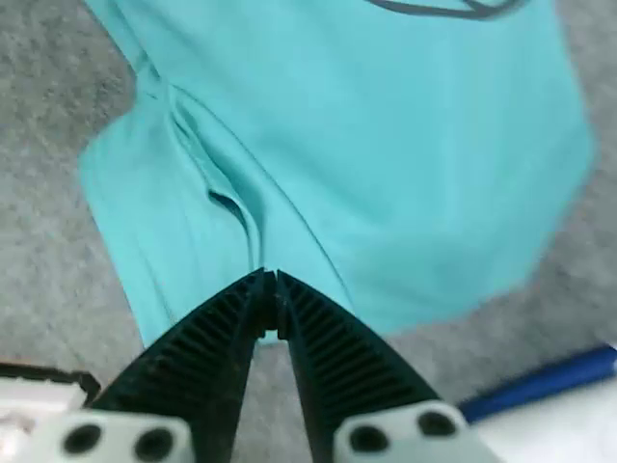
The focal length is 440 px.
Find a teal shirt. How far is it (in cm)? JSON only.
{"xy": [395, 158], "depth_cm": 18.1}
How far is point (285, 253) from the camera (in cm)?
20.3
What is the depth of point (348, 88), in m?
0.170
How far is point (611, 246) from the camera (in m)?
0.199
